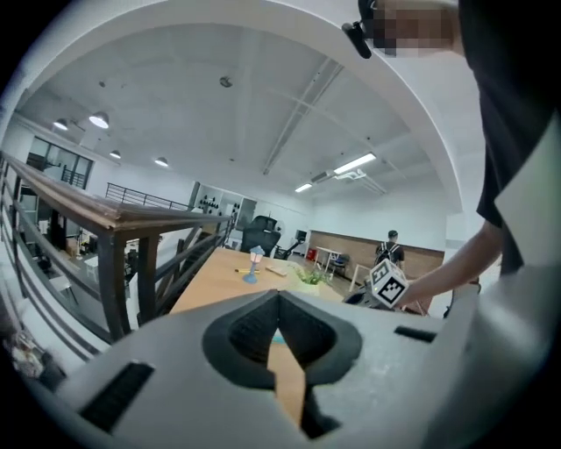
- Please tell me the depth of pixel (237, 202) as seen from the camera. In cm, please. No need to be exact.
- Estimated at 622 centimeters.
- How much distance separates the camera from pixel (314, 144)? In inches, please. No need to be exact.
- 119 inches.
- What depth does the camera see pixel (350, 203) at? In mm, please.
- Its depth is about 4273 millimeters.
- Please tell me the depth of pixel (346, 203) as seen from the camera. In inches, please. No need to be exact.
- Estimated at 175 inches.
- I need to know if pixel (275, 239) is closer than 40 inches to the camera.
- nope
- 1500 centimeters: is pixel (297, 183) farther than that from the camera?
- nope
